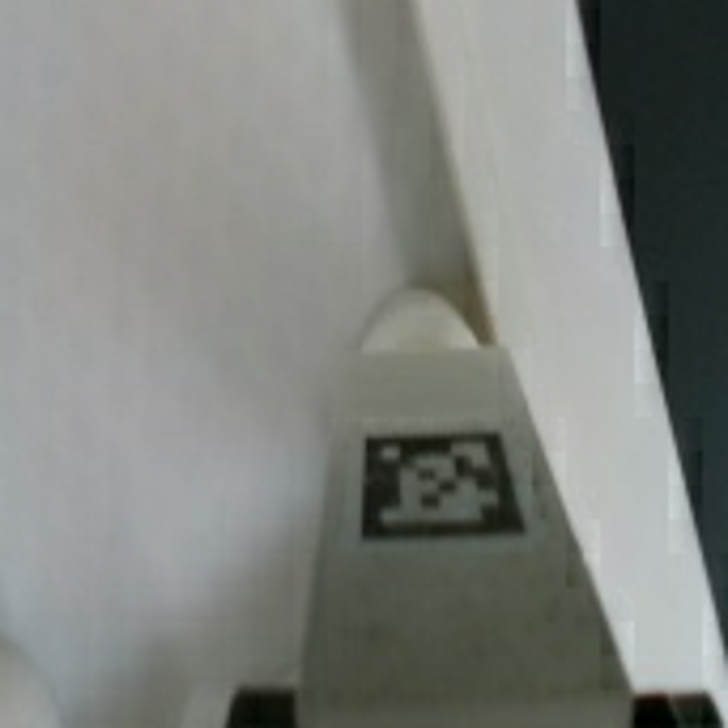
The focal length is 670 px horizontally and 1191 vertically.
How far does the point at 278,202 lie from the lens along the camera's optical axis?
0.157 meters

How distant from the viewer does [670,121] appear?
15.0cm

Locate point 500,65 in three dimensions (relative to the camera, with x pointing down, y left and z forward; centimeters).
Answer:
(-3.1, -2.5, 12.5)

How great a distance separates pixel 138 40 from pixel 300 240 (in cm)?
4.4

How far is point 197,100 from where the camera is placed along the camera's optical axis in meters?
0.157

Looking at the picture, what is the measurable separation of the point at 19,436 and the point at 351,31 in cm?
9.6

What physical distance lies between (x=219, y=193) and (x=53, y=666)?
7.7cm

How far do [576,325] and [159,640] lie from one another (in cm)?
10.7

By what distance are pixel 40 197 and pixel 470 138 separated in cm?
10.1

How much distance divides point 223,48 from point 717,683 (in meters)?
0.130

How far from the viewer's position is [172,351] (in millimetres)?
162

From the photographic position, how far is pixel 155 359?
6.38 inches

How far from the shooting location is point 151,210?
160 millimetres

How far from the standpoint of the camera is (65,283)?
16.2cm

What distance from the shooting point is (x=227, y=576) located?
0.164 meters

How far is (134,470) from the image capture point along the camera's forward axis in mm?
164

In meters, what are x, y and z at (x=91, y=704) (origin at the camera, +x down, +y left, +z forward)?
(0.047, 0.067, 0.169)

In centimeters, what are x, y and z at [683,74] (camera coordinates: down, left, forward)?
(-3.7, -7.2, 14.9)
